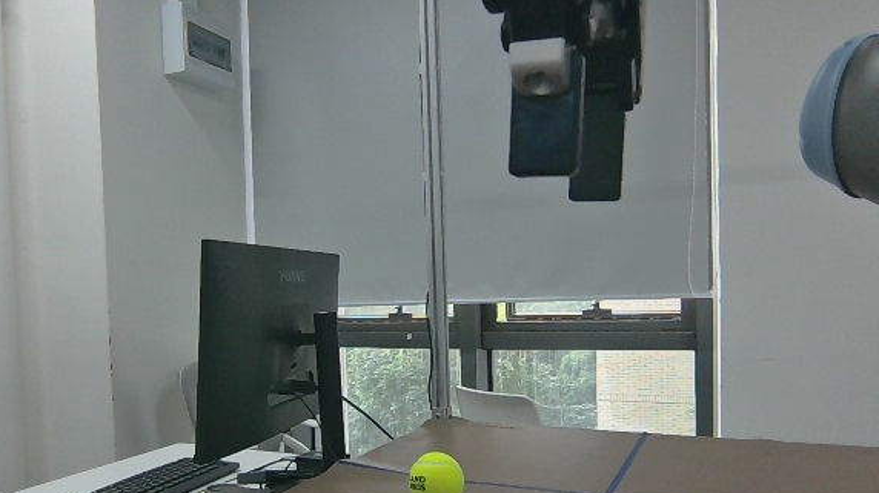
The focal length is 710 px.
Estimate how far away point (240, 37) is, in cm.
290.5
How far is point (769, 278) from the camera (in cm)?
222.0
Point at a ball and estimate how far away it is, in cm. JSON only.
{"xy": [437, 479], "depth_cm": 86.2}
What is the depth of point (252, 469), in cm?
141.9
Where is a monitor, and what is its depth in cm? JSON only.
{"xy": [269, 298], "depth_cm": 116.2}
